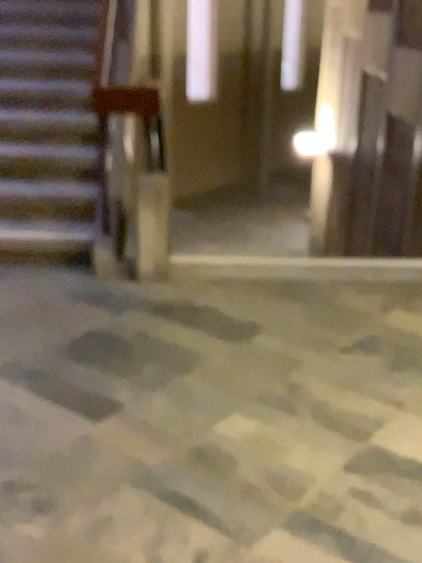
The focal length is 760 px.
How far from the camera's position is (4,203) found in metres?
4.31

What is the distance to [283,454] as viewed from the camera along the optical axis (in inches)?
94.1

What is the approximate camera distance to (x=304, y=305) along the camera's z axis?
11.8 ft

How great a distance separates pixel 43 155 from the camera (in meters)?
4.61

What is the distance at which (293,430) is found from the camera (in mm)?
2528

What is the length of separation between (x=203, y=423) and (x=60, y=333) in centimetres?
95

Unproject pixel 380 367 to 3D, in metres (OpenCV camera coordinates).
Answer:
(0.67, 0.34, 2.97)

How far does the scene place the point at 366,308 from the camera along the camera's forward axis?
3.57 meters

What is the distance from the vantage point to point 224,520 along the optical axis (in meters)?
2.07

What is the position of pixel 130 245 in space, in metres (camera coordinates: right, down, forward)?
(-0.40, -0.18, 3.80)

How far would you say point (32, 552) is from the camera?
1935 millimetres

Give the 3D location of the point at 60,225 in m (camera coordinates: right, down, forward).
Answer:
(-0.84, -0.31, 4.26)

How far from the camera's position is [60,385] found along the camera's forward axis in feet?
9.16

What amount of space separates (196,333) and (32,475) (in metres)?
1.18
